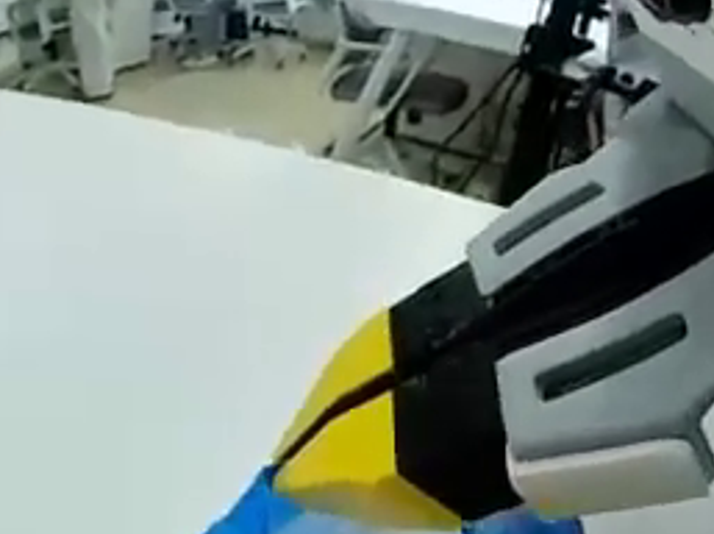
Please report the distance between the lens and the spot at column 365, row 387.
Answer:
0.123 meters
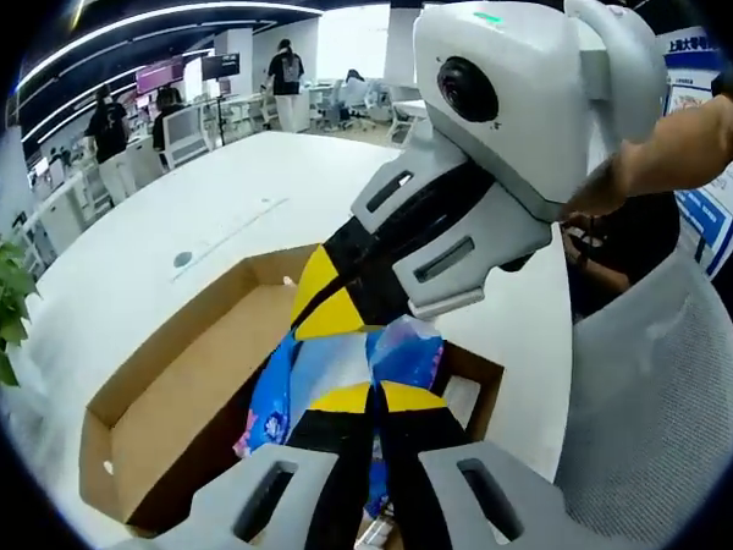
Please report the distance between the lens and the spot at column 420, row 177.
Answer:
0.109 meters
